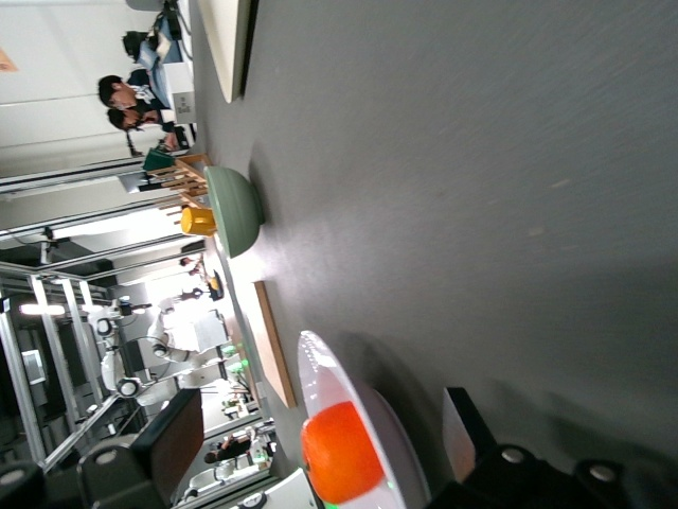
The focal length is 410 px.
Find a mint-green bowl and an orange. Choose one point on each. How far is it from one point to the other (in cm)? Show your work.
Mint-green bowl: pixel (234, 196), depth ≈ 52.8 cm
Orange: pixel (344, 469), depth ≈ 29.2 cm
Gap across the image ≈ 26.9 cm
Depth gap = 52.8 - 29.2 = 23.6 cm
Distance = √(gap across the image² + depth gap²) = √(26.9² + 23.6²) = 35.8 cm
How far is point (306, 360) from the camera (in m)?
0.36
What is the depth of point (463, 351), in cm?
18.4
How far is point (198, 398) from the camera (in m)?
0.15
